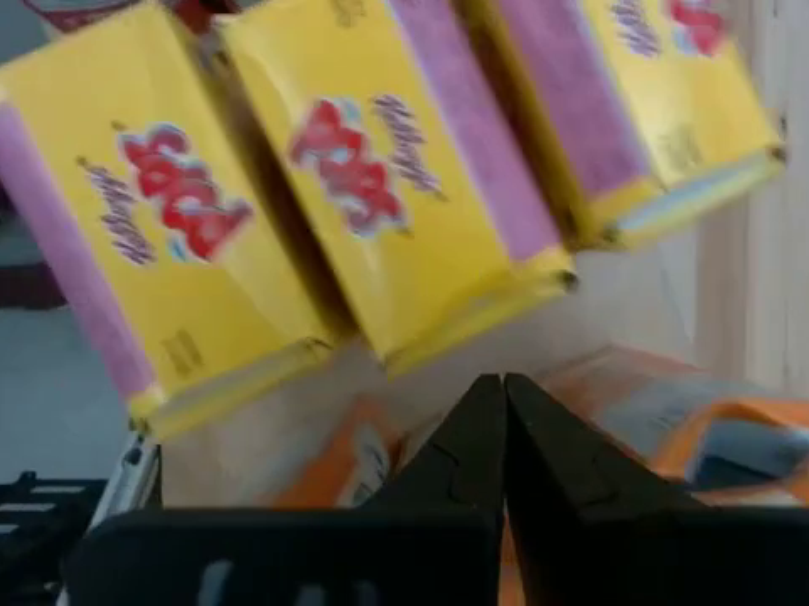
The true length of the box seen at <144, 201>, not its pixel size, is 7.0 cm.
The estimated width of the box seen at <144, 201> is 3.9 cm.
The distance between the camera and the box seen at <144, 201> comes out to 9.3 cm.
